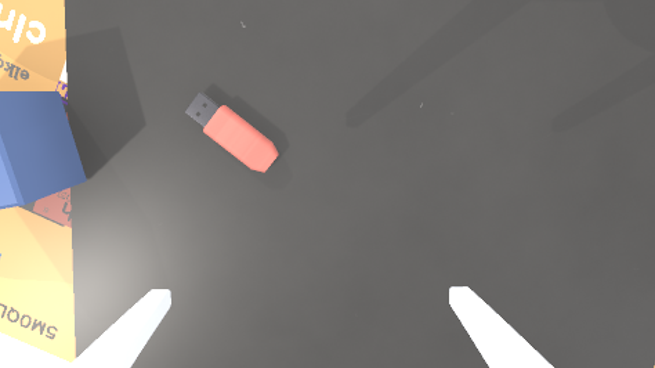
Getting the fingertips onto the plug at [232, 133] requires moving 37 millimeters to the left, 45 millimeters up and 69 millimeters forward.
In gripper coordinates, the offset from the fingertips to the block at [17, 150] is 118 millimeters to the left, 41 millimeters up and 43 millimeters forward.
From the end effector fingertips to the point at [502, 151] it is 124 millimeters.
Measured from the fingertips, the point at [68, 151] is 142 millimeters away.
